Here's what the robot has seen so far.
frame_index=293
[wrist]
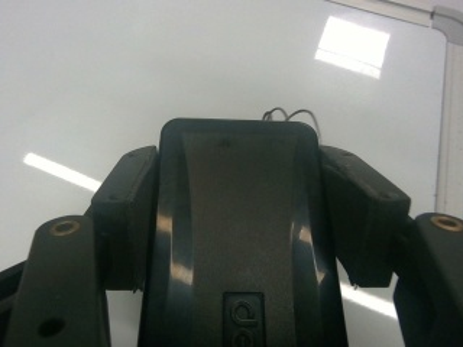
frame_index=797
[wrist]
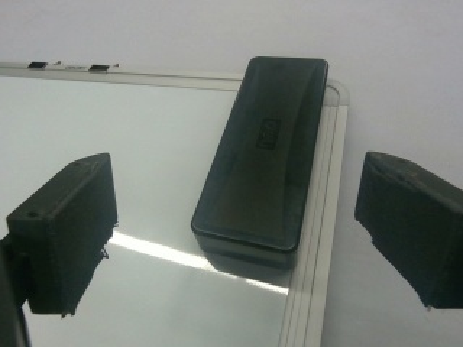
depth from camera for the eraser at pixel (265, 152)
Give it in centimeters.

16.6

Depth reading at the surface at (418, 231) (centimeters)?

7.9

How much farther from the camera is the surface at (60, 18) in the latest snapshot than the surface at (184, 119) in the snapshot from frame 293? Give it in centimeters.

26.0

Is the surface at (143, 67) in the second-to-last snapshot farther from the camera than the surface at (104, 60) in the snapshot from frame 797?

no

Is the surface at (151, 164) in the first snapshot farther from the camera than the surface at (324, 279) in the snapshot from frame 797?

no

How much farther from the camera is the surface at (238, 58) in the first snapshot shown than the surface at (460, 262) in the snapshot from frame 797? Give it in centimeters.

8.6

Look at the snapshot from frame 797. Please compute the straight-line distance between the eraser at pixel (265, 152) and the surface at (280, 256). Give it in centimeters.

5.4

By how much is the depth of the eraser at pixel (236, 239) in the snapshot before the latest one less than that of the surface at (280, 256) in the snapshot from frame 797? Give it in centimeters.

6.5

